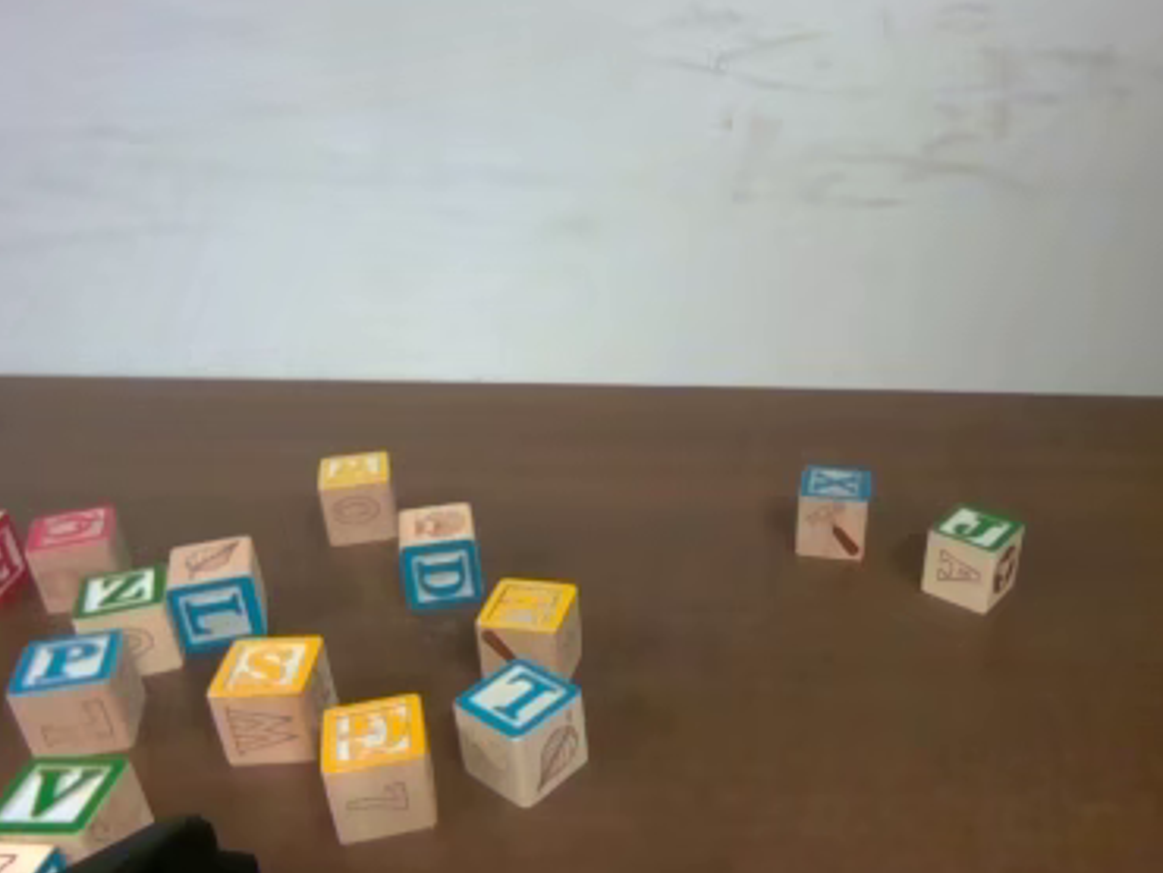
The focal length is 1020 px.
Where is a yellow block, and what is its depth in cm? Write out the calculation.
Position in the image: (268, 698)
Edge pixels: (271, 635), (271, 764)
Size in the image = 764 - 635 = 129 px
Real size: about 4.4 cm
Distance = focal length * real size / size in the image = 1020 * 4.4 / 129 = 34.8 cm
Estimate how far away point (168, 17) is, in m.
0.543
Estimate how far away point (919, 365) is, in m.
0.630
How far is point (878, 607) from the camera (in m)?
0.430
